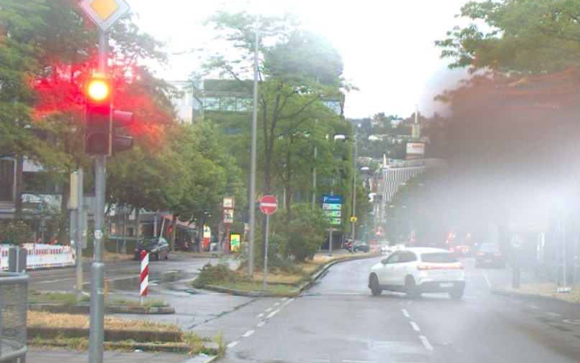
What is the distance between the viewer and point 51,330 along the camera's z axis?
677 inches

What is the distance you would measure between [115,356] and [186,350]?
3.58 feet

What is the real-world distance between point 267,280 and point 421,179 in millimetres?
6621

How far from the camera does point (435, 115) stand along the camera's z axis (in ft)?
137

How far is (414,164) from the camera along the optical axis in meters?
41.8

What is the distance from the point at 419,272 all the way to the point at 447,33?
1174 centimetres

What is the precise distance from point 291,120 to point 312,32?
29.3 feet

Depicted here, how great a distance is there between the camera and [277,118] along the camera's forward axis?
49.3 metres

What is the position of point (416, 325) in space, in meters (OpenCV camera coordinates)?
(2.70, 2.93, 24.55)

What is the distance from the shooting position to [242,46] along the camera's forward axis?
4676cm

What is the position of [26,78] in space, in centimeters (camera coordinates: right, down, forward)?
(-1167, -433, 5316)

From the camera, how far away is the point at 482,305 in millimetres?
33492

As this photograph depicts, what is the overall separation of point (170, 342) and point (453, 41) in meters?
31.3

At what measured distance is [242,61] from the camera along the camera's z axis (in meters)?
48.0

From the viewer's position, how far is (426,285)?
36.3 m

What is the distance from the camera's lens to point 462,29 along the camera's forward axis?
44123mm

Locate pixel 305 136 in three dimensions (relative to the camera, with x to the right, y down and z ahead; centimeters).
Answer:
(82, -211, 5824)
